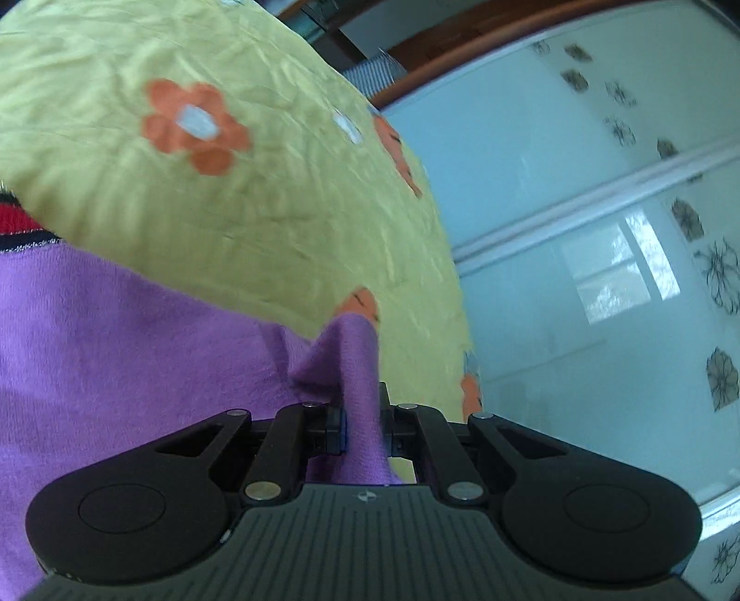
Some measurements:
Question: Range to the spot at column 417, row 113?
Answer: 1.126 m

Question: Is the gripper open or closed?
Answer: Closed, pinching the fabric

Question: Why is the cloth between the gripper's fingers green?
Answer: It isn't green; it's purple.

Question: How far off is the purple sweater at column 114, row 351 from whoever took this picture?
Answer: 0.116 m

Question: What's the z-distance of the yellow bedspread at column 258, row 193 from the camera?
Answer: 0.237 m

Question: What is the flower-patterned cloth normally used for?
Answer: It is normally used to cover a bed.

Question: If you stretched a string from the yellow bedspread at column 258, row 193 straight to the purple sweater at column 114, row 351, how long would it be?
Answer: 0.161 m

